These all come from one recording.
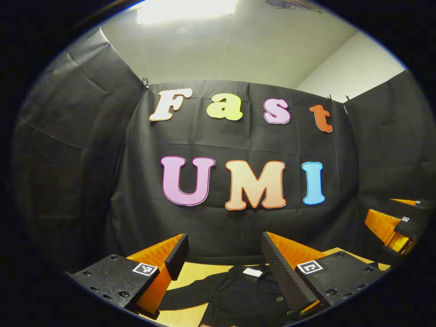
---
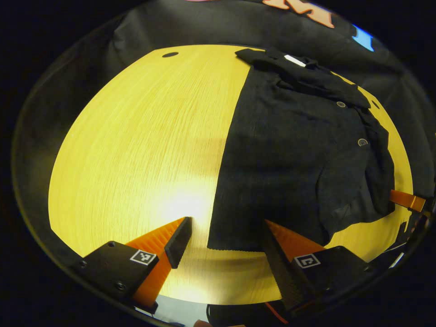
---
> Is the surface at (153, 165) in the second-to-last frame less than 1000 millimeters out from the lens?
yes
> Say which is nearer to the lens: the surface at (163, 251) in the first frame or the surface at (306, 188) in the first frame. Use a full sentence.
Of the surface at (163, 251) in the first frame and the surface at (306, 188) in the first frame, the shallower in depth is the surface at (163, 251) in the first frame.
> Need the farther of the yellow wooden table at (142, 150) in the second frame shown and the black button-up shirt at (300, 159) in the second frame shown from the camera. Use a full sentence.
Of the yellow wooden table at (142, 150) in the second frame shown and the black button-up shirt at (300, 159) in the second frame shown, the one sitting further away is the yellow wooden table.
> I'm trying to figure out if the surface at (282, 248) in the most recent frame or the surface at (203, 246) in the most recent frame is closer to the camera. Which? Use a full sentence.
Depth-wise, of the surface at (282, 248) in the most recent frame and the surface at (203, 246) in the most recent frame, the nearer is the surface at (282, 248) in the most recent frame.
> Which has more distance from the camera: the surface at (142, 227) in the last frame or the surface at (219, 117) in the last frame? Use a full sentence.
Of the surface at (219, 117) in the last frame and the surface at (142, 227) in the last frame, the camera is farther from the surface at (219, 117) in the last frame.
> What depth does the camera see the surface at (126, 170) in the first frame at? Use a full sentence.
The surface at (126, 170) in the first frame lies at roughly 736 millimeters from the camera.
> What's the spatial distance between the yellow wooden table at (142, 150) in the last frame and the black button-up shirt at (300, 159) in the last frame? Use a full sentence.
The distance from the yellow wooden table at (142, 150) in the last frame to the black button-up shirt at (300, 159) in the last frame is 201 millimeters.
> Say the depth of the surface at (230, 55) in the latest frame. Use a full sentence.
Along the camera's viewing axis, the surface at (230, 55) in the latest frame is 275 millimeters out.
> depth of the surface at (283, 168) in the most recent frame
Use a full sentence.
The range from the camera to the surface at (283, 168) in the most recent frame is 148 millimeters.
